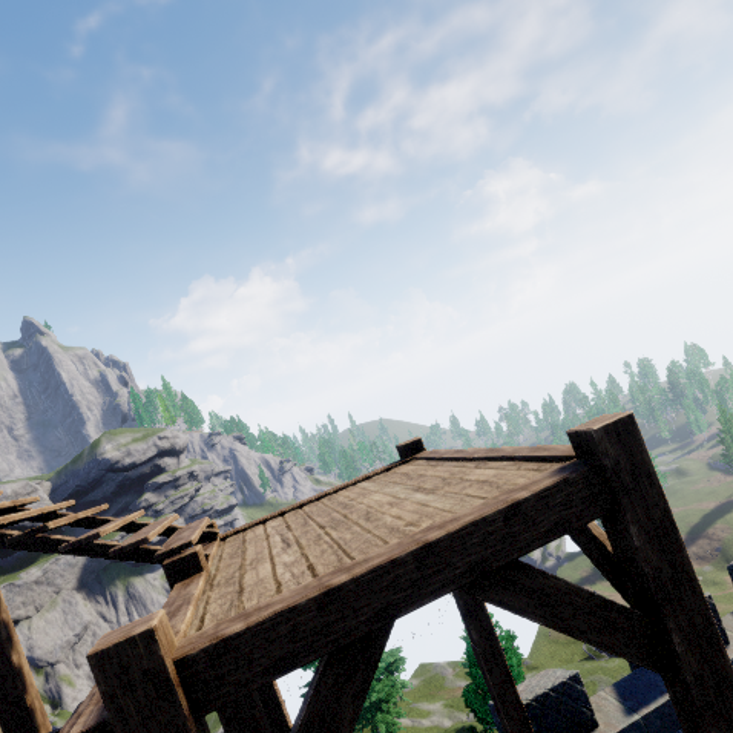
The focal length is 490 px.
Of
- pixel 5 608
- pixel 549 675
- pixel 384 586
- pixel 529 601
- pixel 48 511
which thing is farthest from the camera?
pixel 549 675

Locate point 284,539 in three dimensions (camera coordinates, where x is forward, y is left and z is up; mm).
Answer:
(4486, 772, -1666)

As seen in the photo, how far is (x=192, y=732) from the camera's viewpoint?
85.5 inches

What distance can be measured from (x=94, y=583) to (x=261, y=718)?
83.7 m

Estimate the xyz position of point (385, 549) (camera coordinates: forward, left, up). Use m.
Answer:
(2.76, -0.11, -1.09)

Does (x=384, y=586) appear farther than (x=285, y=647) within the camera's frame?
Yes

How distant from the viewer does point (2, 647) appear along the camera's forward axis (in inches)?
195

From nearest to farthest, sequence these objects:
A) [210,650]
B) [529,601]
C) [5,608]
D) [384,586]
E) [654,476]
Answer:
[210,650], [384,586], [529,601], [654,476], [5,608]

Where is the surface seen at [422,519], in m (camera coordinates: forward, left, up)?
(3.35, -0.39, -1.10)

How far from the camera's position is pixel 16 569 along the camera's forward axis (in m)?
67.8

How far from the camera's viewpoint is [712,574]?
66.1 metres

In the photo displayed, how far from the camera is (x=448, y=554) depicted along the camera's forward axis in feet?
8.75

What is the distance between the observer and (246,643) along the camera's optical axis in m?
2.34

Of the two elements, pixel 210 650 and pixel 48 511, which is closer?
pixel 210 650

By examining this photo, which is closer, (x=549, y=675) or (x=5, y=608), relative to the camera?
(x=5, y=608)

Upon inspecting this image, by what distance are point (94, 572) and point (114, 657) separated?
282 ft

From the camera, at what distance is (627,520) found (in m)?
2.92

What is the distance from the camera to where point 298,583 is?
291 cm

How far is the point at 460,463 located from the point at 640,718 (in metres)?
6.50

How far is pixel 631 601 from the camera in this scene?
3373mm

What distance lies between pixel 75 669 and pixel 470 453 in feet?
262

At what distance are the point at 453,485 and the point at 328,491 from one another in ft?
8.55

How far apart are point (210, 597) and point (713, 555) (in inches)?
3435
